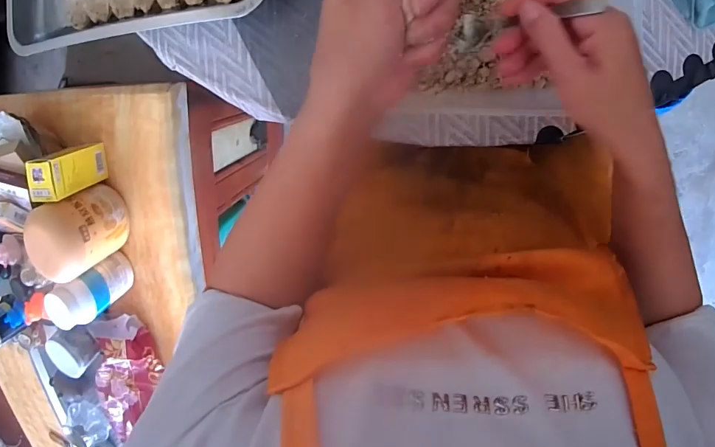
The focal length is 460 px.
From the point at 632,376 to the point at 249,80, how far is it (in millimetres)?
383

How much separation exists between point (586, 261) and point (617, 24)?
17.3cm

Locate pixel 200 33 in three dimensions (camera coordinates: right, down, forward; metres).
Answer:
(-0.152, -0.176, 0.384)

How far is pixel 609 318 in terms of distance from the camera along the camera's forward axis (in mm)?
243

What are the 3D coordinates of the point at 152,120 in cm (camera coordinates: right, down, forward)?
(-28.7, -13.5, 57.4)

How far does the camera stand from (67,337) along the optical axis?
68.0 cm

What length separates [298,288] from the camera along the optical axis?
12.76 inches

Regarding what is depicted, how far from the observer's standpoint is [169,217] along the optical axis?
2.042 ft

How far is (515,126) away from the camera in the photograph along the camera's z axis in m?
0.381

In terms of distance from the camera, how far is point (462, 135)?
1.266ft

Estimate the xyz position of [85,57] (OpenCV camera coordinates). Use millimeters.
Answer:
(-866, -486, 1165)

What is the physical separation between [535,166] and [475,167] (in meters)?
0.060

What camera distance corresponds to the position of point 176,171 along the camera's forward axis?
60.3 centimetres

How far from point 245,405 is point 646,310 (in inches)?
11.57

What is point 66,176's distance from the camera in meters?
0.511

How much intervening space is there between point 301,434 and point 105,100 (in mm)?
572

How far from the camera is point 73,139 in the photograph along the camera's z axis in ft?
2.035
